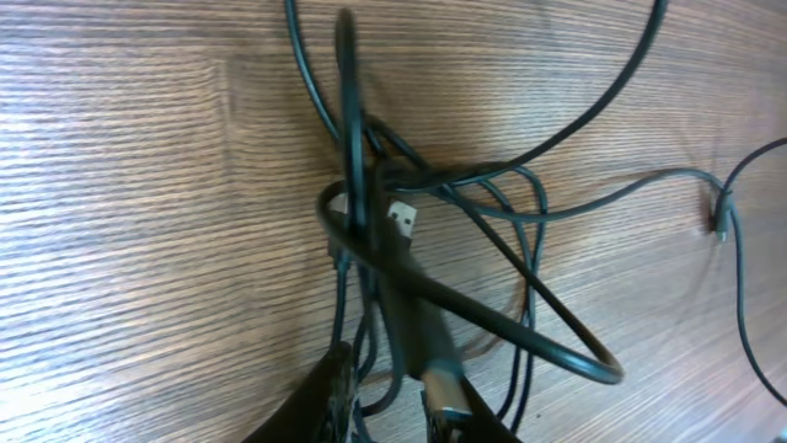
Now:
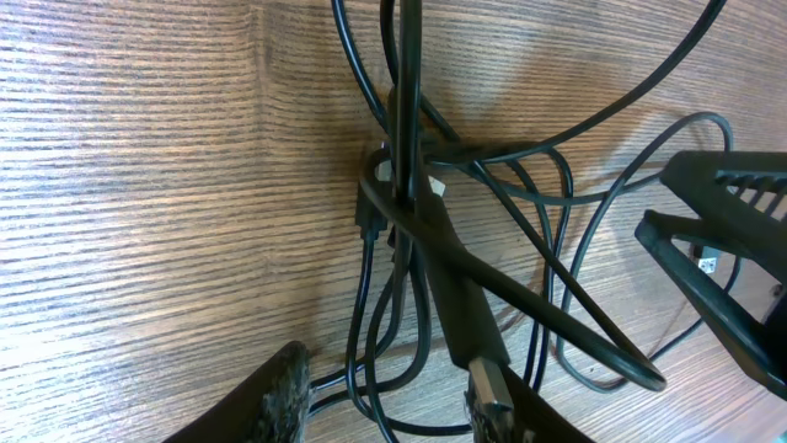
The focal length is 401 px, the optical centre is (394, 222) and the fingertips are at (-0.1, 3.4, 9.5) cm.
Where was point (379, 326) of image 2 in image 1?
[360, 352]
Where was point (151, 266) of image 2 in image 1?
[133, 312]
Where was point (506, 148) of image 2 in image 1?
[474, 169]
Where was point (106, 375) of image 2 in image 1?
[95, 422]
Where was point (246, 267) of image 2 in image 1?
[227, 305]
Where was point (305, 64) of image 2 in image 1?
[270, 108]
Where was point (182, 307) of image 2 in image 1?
[166, 348]
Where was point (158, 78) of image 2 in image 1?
[127, 134]
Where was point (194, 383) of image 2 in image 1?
[184, 421]
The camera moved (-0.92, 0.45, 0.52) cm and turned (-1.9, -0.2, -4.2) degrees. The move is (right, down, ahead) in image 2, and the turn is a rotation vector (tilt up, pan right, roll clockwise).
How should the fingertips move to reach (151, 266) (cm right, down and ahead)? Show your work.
Match in image 1: (133, 312)
Lens distortion: small
With the camera's turn undone = (133, 312) rotated by (1.9, 0.2, 4.2) degrees = (131, 279)
Parallax in x = 131 - 151 = -20 px
Pixels from centre = 131 - 394 = -263 px
Depth = (focal length * move right - pixels from centre * move ahead) / parallax = (401 * (-0.92) - (-263) * 0.52) / (-20) = (-368.92 - (-136.76)) / (-20) = -232.16 / (-20) = 11.6 cm
Right of the camera = (x - centre x) * depth / focal length = (151 - 394) * 11.6 / 401 = -7.0 cm
Down from the camera = (y - centre y) * depth / focal length = (266 - 222) * 11.6 / 401 = 1.3 cm
Offset = (right, down, depth) - fingertips = (-7.0, 1.3, 11.6) - (-0.1, 3.4, 9.5) = (-6.9, -2.1, 2.1) cm
Is that point where the fingertips would close? no
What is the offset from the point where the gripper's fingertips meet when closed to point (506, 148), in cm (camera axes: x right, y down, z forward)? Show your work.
Match in image 1: (474, 169)
Lens distortion: small
With the camera's turn undone = (474, 169) rotated by (1.9, 0.2, 4.2) degrees = (480, 161)
Parallax in x = 480 - 506 = -26 px
Pixels from centre = 480 - 394 = 86 px
Depth = (focal length * move right - pixels from centre * move ahead) / parallax = (401 * (-0.92) - 86 * 0.52) / (-26) = (-368.92 - 44.72) / (-26) = -413.64 / (-26) = 15.9 cm
Right of the camera = (x - centre x) * depth / focal length = (506 - 394) * 15.9 / 401 = 4.4 cm
Down from the camera = (y - centre y) * depth / focal length = (148 - 222) * 15.9 / 401 = -2.9 cm
Offset = (right, down, depth) - fingertips = (4.4, -2.9, 15.9) - (-0.1, 3.4, 9.5) = (4.5, -6.3, 6.4) cm
Is that point where the fingertips would close? no
